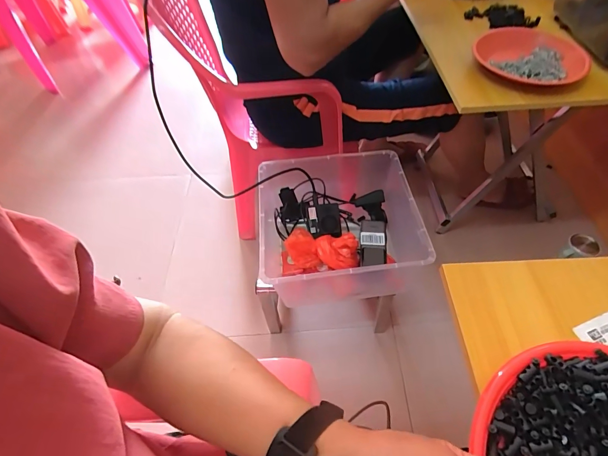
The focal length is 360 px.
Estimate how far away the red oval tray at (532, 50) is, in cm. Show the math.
Opposite edges: (472, 47), (590, 66)
True size ~ 22.0 cm
Size in the image = sqrt((590 - 472)**2 + (66 - 47)**2) = 120 px
Depth = focal length * true size / size in the image = 360 * 22.0 / 120 = 66.0 cm
